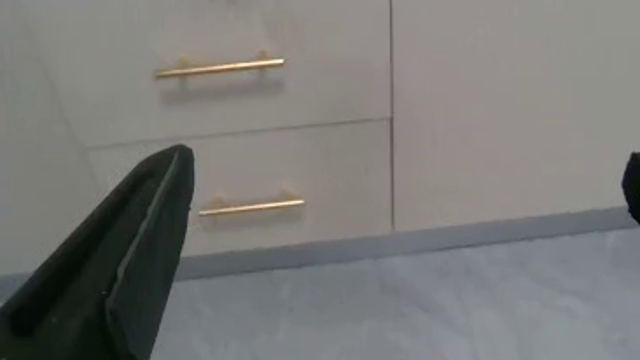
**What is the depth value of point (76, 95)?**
Around 69.9 cm

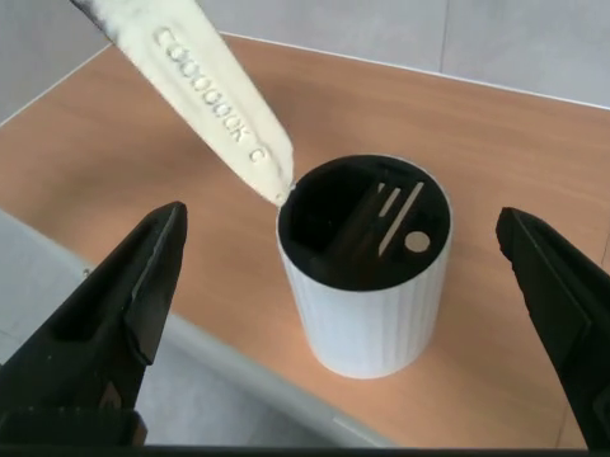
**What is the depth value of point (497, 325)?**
Around 47.2 cm

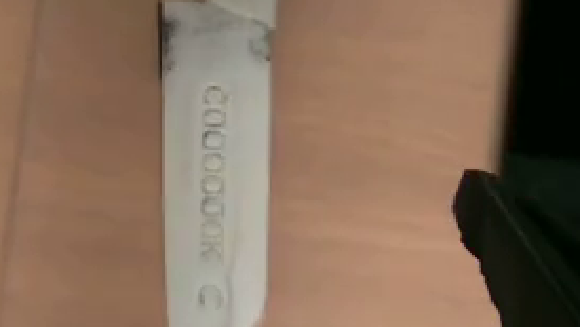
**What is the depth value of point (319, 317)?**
Around 29.1 cm

